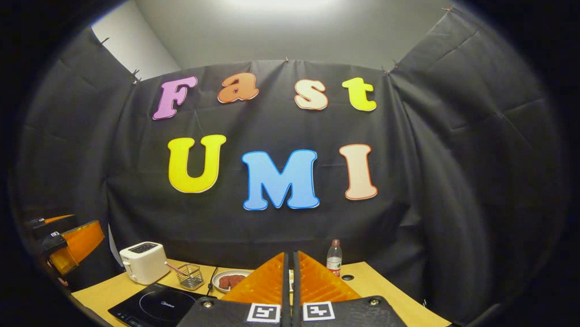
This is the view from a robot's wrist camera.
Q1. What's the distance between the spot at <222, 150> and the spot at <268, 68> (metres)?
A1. 0.632 metres

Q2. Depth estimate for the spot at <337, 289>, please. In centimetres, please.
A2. 7.4 centimetres

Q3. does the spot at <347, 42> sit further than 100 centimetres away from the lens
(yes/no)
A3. Yes

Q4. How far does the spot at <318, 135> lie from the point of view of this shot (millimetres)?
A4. 888 millimetres

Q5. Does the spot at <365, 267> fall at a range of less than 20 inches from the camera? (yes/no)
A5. No

